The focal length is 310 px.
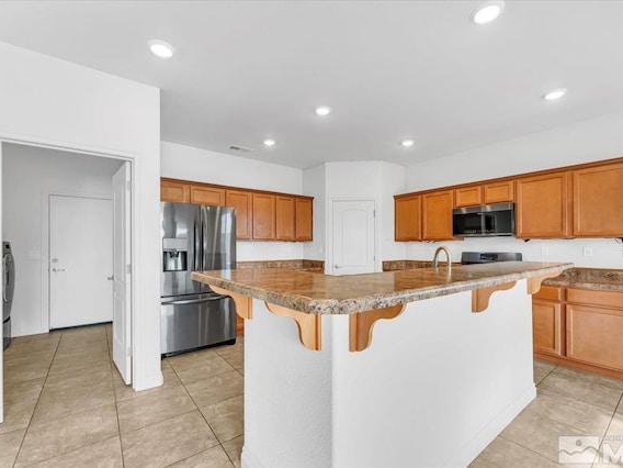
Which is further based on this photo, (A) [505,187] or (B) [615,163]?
(A) [505,187]

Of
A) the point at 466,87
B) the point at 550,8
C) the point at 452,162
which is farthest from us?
the point at 452,162

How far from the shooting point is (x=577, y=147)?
3397 millimetres

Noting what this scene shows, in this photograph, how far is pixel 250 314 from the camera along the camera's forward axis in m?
1.56

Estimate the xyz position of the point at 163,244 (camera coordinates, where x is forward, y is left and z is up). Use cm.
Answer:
(344, 160, -11)

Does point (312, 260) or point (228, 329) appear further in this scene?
point (312, 260)

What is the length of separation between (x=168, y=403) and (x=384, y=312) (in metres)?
2.24

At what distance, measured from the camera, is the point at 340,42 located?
6.91 feet

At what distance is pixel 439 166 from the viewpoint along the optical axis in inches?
192

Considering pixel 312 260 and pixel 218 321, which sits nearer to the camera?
pixel 218 321

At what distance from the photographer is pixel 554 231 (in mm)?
3324

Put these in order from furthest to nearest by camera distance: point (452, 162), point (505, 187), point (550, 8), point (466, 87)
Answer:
1. point (452, 162)
2. point (505, 187)
3. point (466, 87)
4. point (550, 8)

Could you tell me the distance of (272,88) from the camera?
109 inches

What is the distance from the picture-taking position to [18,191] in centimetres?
426

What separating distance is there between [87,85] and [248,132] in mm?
1688

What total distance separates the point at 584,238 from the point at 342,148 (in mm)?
3056

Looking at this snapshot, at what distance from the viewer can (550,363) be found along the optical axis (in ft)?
10.4

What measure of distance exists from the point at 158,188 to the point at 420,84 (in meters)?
2.45

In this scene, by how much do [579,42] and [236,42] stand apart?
7.59 feet

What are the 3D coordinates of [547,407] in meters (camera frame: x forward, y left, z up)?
(2.29, -1.78, -1.30)

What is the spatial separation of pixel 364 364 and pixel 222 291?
66 centimetres

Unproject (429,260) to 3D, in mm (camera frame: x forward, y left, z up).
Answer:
(4944, -1900, -432)

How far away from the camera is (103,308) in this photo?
4873mm
